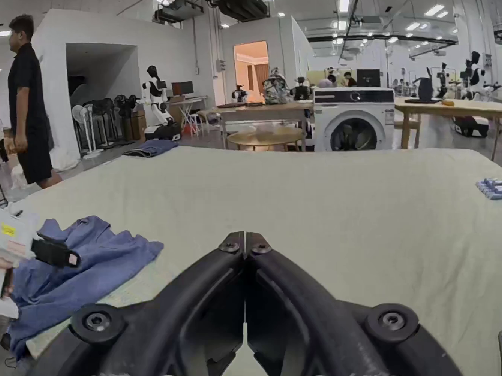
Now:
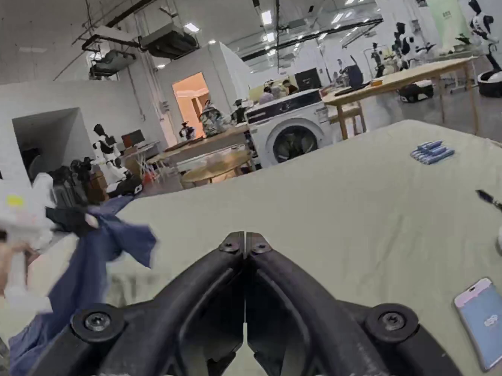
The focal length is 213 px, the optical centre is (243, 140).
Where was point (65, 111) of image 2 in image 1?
[121, 46]
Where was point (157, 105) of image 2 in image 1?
[214, 62]
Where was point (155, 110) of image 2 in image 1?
[211, 66]
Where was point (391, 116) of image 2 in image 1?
[440, 142]
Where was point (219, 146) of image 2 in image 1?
[273, 117]
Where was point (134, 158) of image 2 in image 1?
[179, 107]
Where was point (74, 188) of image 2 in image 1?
[112, 122]
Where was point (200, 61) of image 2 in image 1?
[266, 30]
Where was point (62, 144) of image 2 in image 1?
[110, 78]
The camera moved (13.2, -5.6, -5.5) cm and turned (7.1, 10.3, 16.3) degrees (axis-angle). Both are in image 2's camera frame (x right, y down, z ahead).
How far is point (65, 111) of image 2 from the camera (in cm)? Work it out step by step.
In image 1: (121, 46)
Lens distortion: too large to triangulate
Depth by eye ≈ 399.7 cm
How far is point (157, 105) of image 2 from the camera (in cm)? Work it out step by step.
In image 1: (214, 62)
Lens distortion: too large to triangulate
Depth by eye ≈ 636.3 cm
